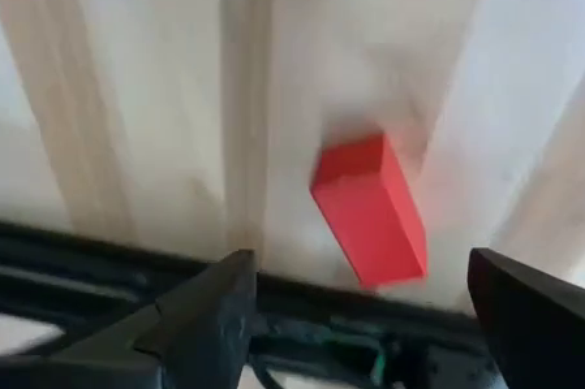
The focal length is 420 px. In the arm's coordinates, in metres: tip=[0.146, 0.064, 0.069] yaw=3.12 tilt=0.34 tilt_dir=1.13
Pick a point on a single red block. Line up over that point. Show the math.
Single red block: pixel (370, 210)
Spot straight below the gripper: (382, 121)
Offset right in the image ≈ -0.002 m
Offset up in the image ≈ -0.022 m
Image right, in the arm's axes = (cos(yaw), sin(yaw)) = (cos(3.12), sin(3.12)) = (-1.000, 0.022)
Image up, in the arm's axes = (-sin(yaw), cos(yaw)) = (-0.022, -1.000)
Move = offset right · image right + offset up · image up = -0.002 · (-1.000, 0.022) + (-0.022) · (-0.022, -1.000) = (0.002, 0.022) m
Target = tip + move = (0.146, 0.064) + (0.002, 0.022) = (0.148, 0.086) m
Distance to move = √(0.002² + 0.022²) = 0.022 m
Lined up before the move (within 0.02 m)? 0.022 ≥ 0.02, so no
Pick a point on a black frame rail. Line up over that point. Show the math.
Black frame rail: pixel (60, 272)
Spot straight below the gripper: (382, 121)
Offset right in the image ≈ -0.176 m
Offset up in the image ≈ -0.103 m
Image right, in the arm's axes = (cos(yaw), sin(yaw)) = (cos(3.12), sin(3.12)) = (-1.000, 0.022)
Image up, in the arm's axes = (-sin(yaw), cos(yaw)) = (-0.022, -1.000)
Move = offset right · image right + offset up · image up = -0.176 · (-1.000, 0.022) + (-0.103) · (-0.022, -1.000) = (0.178, 0.099) m
Target = tip + move = (0.146, 0.064) + (0.178, 0.099) = (0.324, 0.163) m
Distance to move = √(0.178² + 0.099²) = 0.204 m
Lined up before the move (within 0.02 m)? 0.204 ≥ 0.02, so no
